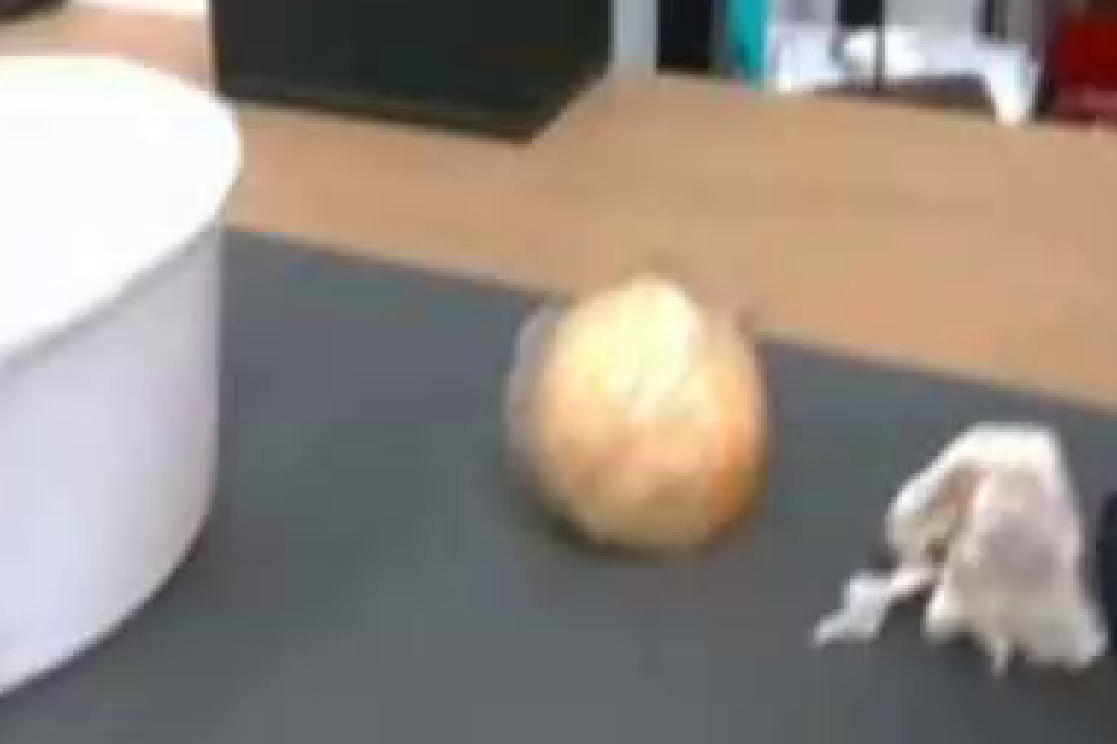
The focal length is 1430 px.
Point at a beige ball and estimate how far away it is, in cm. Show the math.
Location: (636, 401)
Opposite edges: (507, 414), (765, 414)
Span in the image = 765 - 507 = 258 px
Real span ~ 8.3 cm
Depth = focal length * real span / span in the image = 1430 * 8.3 / 258 = 46.0 cm
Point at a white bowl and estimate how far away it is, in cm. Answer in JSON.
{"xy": [10, 219], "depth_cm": 55.3}
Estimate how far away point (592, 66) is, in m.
0.815
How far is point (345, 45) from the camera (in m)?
0.783
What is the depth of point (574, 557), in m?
0.463
